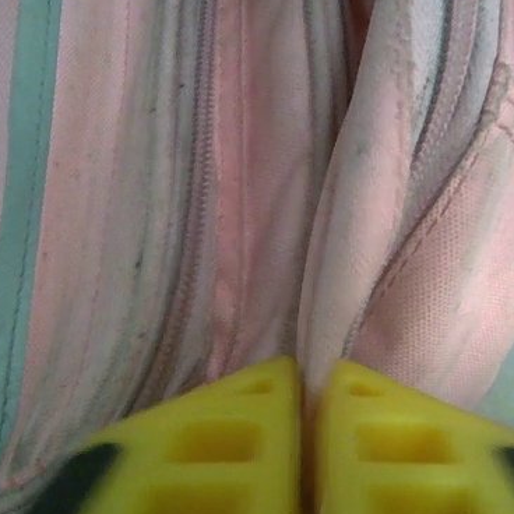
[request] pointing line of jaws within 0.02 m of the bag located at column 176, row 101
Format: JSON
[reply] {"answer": false}
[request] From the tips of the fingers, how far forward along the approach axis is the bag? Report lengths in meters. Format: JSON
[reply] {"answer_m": 0.075}
